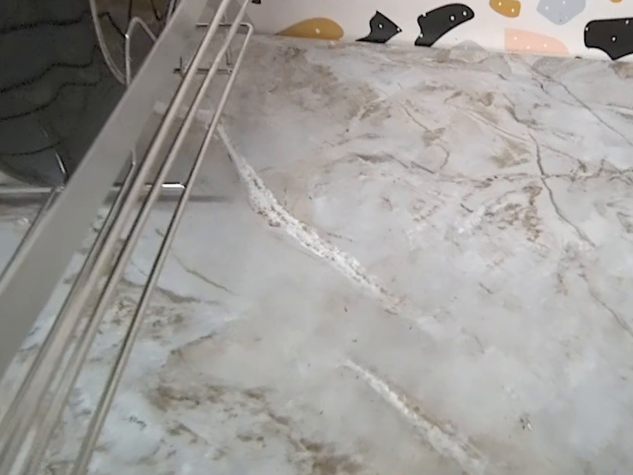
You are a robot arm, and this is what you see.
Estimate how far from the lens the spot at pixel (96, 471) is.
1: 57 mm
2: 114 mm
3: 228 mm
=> 3
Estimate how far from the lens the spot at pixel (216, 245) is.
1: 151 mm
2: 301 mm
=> 2
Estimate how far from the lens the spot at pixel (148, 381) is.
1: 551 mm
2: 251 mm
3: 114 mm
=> 2
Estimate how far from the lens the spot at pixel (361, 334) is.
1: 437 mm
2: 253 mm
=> 2
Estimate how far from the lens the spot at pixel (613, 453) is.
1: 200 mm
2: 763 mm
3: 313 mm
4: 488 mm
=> 1
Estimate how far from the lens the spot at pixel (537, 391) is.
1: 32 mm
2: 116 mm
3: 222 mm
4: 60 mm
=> 3
